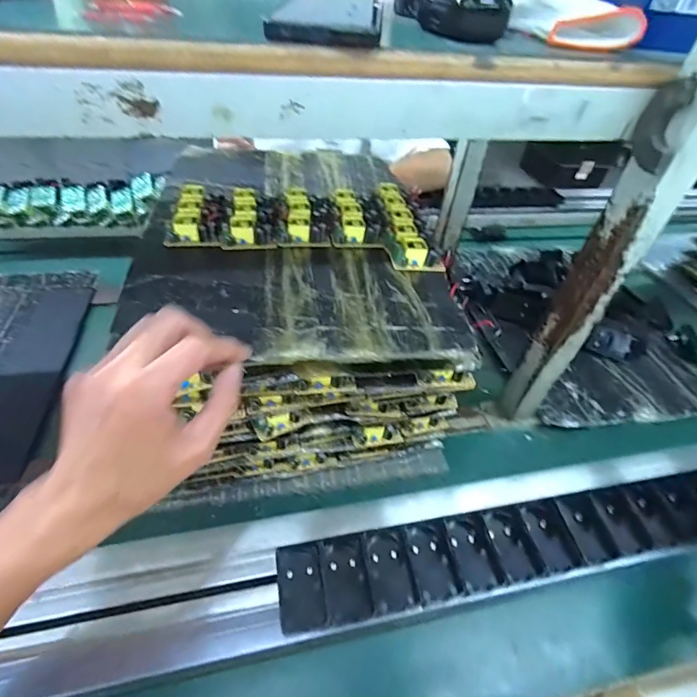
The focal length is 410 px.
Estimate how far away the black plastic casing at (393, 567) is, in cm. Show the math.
Opposite edges: (378, 530), (396, 612)
True size ≈ 8.1 cm
Size in pixels = √((396 - 378)² + (612 - 530)²) = 84 px
Distance = focal length · true size / size in pixels = 410 · 8.1 / 84 = 39.5 cm
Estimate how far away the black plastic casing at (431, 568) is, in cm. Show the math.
Opposite edges: (417, 523), (440, 602)
True size ≈ 8.2 cm
Size in pixels = √((440 - 417)² + (602 - 523)²) = 82 px
Distance = focal length · true size / size in pixels = 410 · 8.2 / 82 = 41.0 cm
